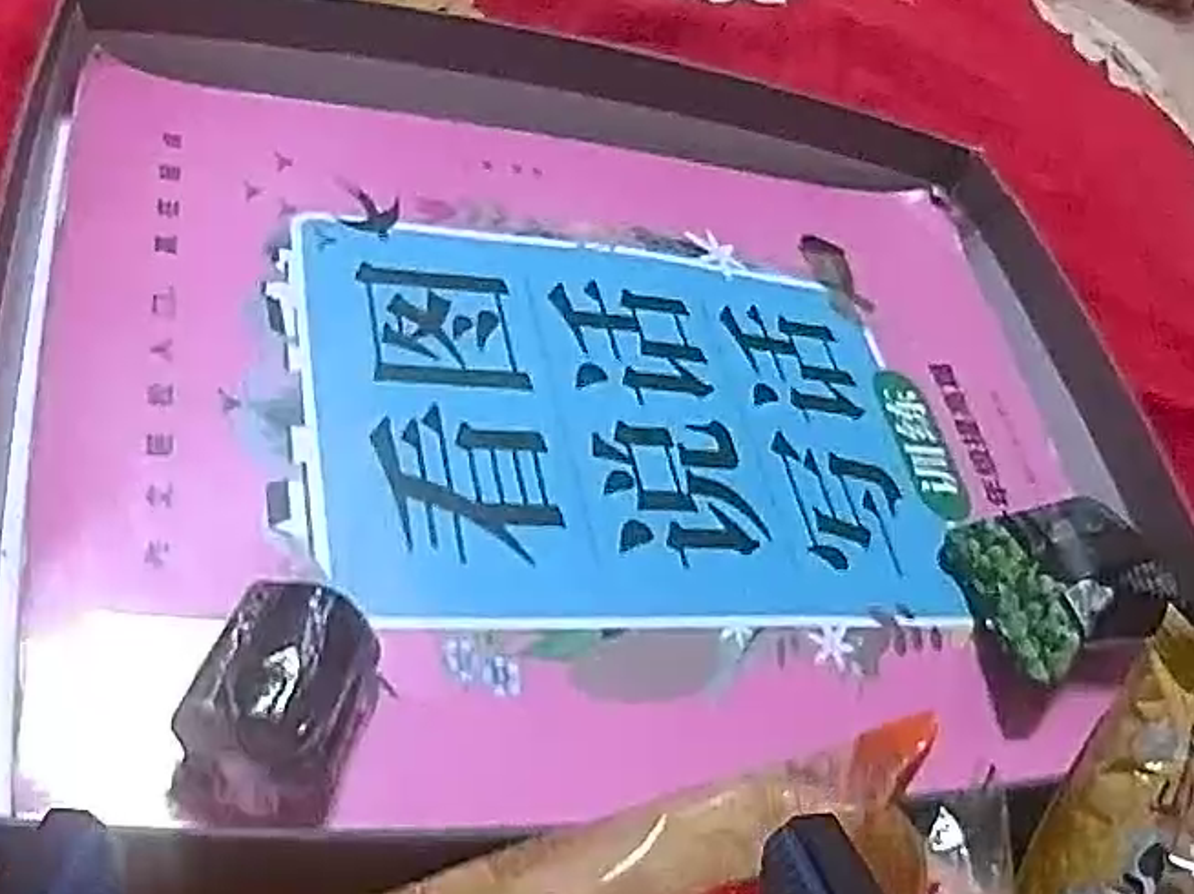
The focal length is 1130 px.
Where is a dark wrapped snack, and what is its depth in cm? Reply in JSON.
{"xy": [276, 683], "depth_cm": 17.1}
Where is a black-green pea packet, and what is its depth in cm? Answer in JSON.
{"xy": [1043, 582], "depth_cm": 24.6}
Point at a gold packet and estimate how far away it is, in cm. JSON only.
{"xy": [1134, 801], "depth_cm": 17.4}
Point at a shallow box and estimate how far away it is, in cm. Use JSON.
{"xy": [30, 309], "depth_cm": 22.6}
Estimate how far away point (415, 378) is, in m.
0.251
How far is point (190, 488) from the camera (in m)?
0.217
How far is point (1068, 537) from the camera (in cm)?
24.8
